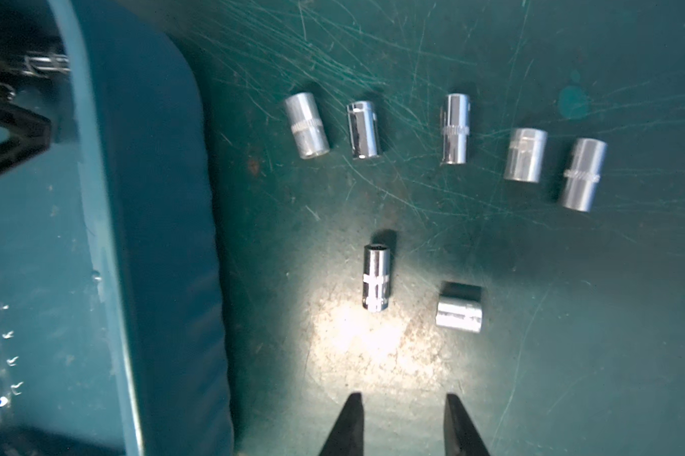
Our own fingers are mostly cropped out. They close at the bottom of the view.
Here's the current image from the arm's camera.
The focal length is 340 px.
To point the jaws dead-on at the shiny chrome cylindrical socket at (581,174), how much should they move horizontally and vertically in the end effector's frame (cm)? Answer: 7.1 centimetres right and 4.9 centimetres up
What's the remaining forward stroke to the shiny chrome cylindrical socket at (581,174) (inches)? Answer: about 2.5 inches
